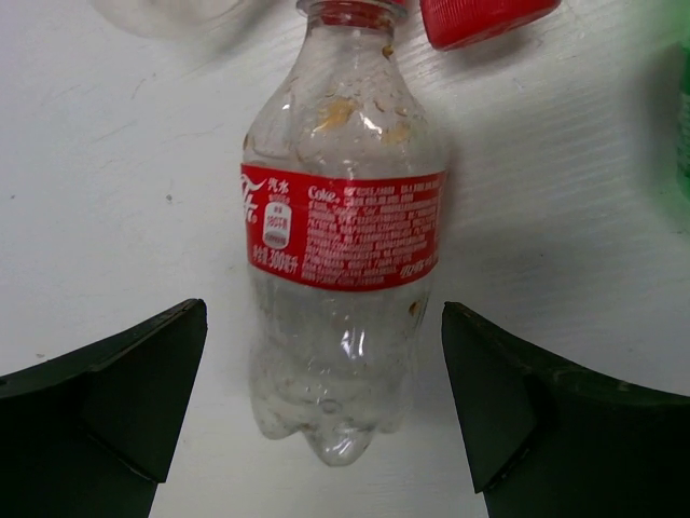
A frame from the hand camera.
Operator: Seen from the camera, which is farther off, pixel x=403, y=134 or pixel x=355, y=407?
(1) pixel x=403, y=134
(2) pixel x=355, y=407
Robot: 2
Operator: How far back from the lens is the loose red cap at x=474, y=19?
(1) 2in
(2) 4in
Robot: 2
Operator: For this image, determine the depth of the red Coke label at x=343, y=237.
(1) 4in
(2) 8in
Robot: 1
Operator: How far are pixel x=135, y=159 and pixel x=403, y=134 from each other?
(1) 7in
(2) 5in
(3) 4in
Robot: 2
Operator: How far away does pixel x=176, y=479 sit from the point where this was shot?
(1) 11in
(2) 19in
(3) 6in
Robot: 1
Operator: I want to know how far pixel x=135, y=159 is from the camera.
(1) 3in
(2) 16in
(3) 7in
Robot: 3
